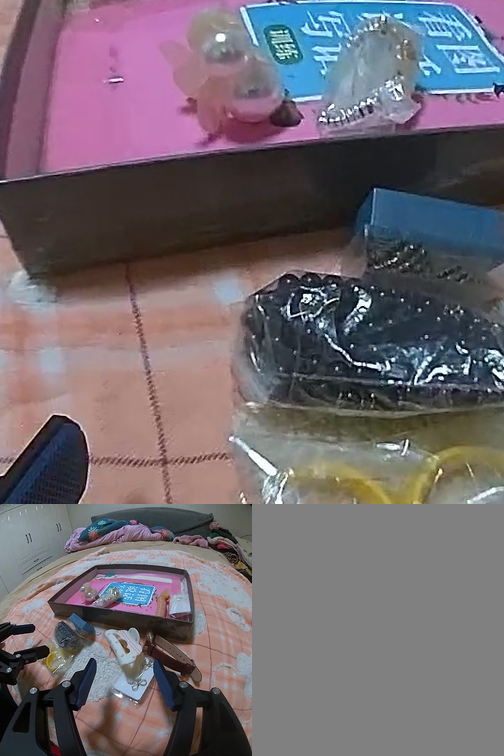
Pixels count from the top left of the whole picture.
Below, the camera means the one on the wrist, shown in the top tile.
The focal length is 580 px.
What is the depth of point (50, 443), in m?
0.096
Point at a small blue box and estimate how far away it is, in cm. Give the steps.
Pixel: (438, 232)
Opposite edges: (428, 279), (442, 200)
Size in the image = √((442 - 428)² + (279 - 200)²) = 80 px
True size ≈ 2.2 cm
Depth = focal length × true size / size in the image = 580 × 2.2 / 80 = 15.9 cm
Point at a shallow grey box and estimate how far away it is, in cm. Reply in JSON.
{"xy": [283, 204], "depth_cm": 17.2}
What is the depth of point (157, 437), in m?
0.144
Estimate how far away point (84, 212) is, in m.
0.154
